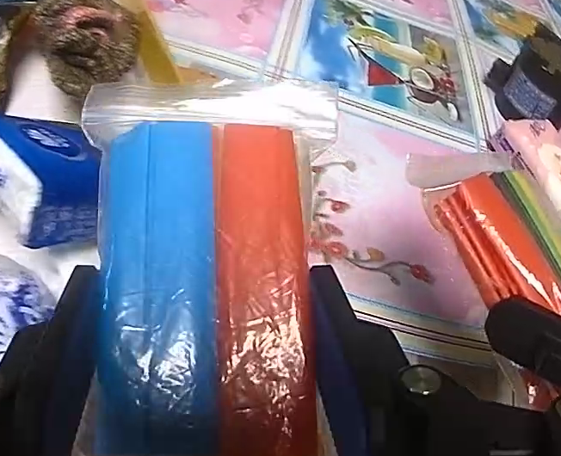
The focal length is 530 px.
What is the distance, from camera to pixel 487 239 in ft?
0.508

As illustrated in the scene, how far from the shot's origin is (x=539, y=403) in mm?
148

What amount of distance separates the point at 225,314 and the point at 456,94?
0.314 metres

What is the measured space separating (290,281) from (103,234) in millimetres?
43

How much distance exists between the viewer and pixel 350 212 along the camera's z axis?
0.271m

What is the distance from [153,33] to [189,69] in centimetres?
5.9

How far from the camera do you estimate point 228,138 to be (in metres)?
0.127

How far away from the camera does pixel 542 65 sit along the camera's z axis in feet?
1.062

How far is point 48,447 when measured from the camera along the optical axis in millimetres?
74

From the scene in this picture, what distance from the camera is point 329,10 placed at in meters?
0.390

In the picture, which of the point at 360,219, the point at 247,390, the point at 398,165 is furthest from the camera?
the point at 398,165

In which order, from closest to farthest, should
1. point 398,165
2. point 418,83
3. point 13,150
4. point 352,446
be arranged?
point 352,446
point 13,150
point 398,165
point 418,83

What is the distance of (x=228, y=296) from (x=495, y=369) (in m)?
0.180

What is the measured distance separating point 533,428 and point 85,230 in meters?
0.136

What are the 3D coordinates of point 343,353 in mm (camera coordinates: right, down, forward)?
(12, 23, 94)

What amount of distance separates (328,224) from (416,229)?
5.1 centimetres

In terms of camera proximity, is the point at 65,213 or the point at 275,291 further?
the point at 65,213

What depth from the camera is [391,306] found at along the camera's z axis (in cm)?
24.3

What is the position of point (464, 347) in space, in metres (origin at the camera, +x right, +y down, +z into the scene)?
(0.089, 0.059, 0.240)

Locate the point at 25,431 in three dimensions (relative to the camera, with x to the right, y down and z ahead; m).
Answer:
(-0.038, 0.033, 0.071)

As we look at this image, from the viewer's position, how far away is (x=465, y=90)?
37.3cm

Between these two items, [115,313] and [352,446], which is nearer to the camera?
[352,446]

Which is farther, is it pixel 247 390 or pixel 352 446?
pixel 247 390
